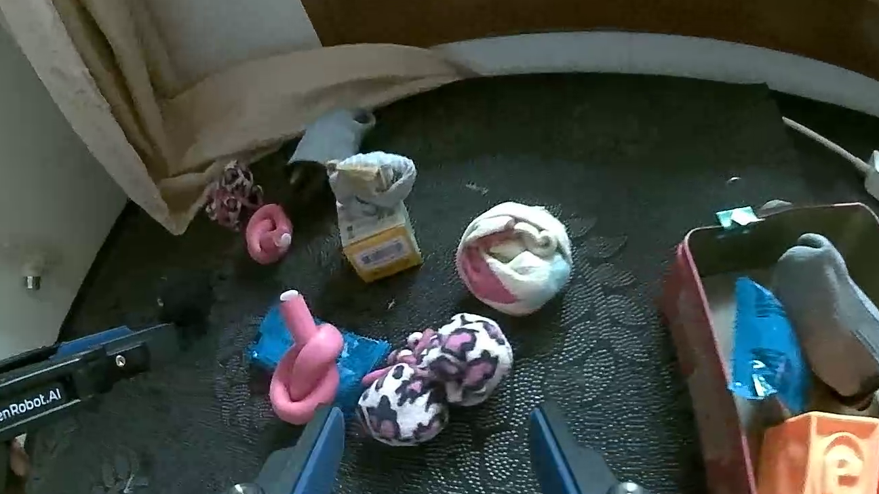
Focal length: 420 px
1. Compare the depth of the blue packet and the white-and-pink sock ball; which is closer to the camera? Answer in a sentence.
The blue packet and the white-and-pink sock ball differ in depth, and the closer of them is the blue packet.
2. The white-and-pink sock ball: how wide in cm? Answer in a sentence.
The physical width of the white-and-pink sock ball comes out to 6.6 cm.
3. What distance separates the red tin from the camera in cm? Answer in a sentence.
Judging by eye, the red tin is 18.8 cm from the camera.
